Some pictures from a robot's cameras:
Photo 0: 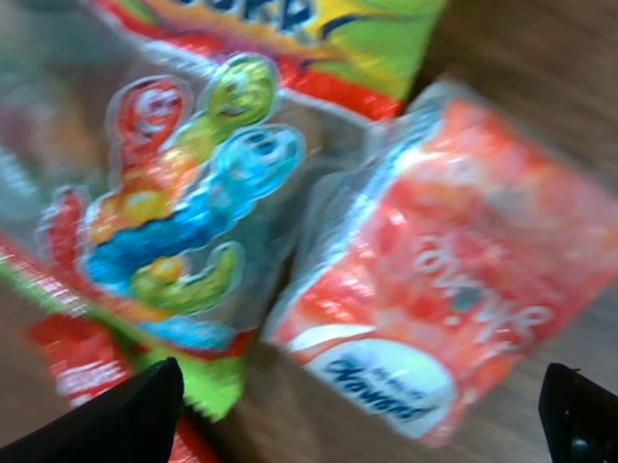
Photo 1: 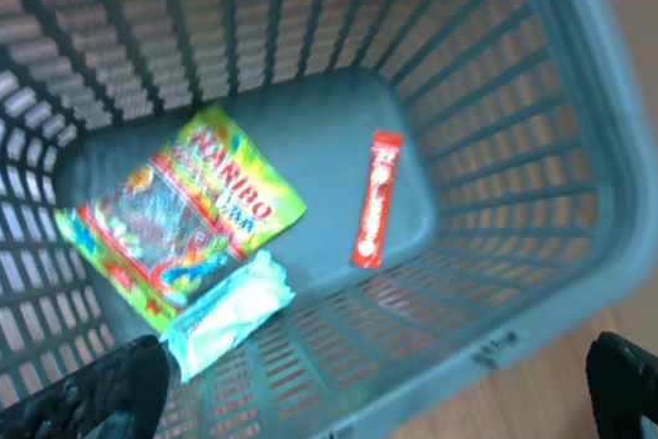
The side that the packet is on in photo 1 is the left.
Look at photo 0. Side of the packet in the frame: right.
